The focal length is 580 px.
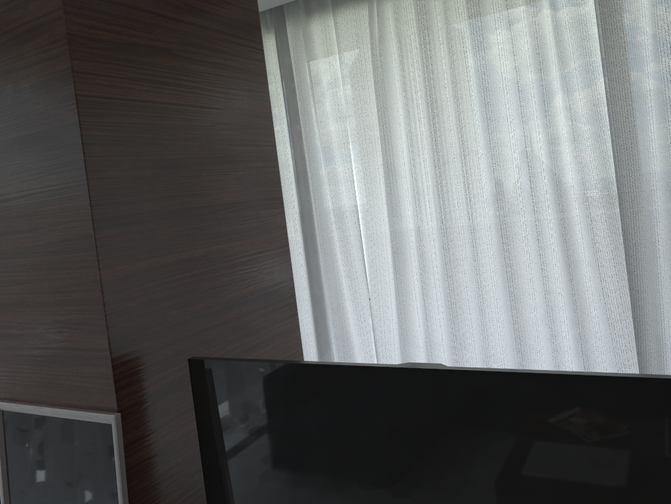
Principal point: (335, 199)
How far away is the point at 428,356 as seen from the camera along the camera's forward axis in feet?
8.46

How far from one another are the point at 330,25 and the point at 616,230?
1.53 m

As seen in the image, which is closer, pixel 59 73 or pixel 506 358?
pixel 59 73

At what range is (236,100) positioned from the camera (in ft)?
6.16

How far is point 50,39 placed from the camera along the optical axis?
1.38m

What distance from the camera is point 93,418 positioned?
139 cm

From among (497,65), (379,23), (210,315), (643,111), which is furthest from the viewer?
(379,23)

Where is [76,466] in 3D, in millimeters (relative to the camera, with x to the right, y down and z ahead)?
(-644, 660, 1439)

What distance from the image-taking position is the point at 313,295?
285 cm

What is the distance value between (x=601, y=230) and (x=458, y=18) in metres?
1.04

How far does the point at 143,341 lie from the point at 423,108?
5.25 ft

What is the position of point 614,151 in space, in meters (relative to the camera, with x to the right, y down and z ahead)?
(1.03, -0.18, 2.15)

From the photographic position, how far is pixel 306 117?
9.11ft

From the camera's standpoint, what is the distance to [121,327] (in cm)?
140

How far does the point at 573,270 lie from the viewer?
223cm

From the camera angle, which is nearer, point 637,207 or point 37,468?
point 37,468

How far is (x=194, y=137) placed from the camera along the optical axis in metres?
1.69

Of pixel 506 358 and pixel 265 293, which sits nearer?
pixel 265 293

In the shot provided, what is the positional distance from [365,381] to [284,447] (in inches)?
11.3

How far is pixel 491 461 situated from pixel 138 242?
0.96 m

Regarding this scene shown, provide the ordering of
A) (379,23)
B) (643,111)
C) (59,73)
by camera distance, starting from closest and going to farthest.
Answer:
(59,73) < (643,111) < (379,23)

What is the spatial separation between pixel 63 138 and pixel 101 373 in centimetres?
57

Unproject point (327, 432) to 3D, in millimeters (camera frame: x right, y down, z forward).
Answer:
(-16, 506, 1262)
